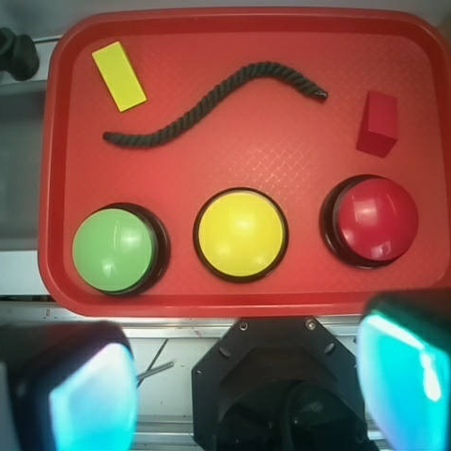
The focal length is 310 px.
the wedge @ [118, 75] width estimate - 1 in
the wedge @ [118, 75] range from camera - 11 in
